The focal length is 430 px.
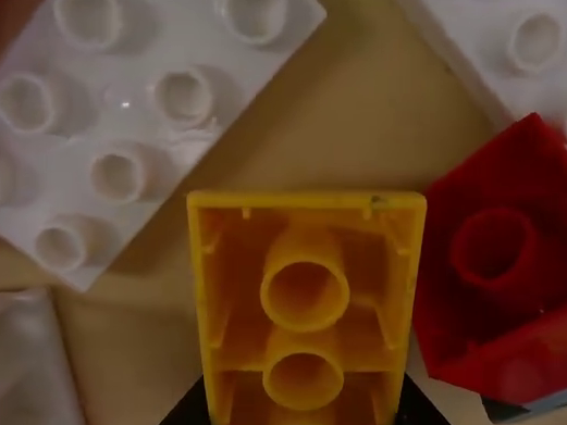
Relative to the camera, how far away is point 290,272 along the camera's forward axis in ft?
0.230

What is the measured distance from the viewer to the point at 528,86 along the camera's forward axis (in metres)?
0.070

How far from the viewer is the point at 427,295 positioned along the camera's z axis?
2.93 inches

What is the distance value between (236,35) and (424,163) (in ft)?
0.139

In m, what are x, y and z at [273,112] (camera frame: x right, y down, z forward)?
(-0.002, -0.018, 0.080)

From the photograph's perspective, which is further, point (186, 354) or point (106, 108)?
point (186, 354)

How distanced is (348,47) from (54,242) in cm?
6.3

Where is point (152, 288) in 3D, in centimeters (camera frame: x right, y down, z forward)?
(-2.7, 1.6, 9.0)

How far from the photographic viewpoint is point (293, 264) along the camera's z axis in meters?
0.070

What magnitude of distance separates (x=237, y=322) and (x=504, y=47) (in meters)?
0.064

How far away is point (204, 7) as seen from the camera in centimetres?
6.7

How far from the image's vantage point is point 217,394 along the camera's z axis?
0.224ft

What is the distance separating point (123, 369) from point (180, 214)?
39 millimetres

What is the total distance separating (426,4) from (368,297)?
0.161ft

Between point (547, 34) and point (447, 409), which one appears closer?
point (547, 34)

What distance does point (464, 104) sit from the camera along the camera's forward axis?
80mm

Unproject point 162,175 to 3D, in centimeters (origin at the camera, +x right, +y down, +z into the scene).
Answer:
(-2.1, -0.6, 7.5)

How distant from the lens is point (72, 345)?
0.093 metres

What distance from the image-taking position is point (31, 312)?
0.281 feet

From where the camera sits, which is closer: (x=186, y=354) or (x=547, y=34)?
(x=547, y=34)
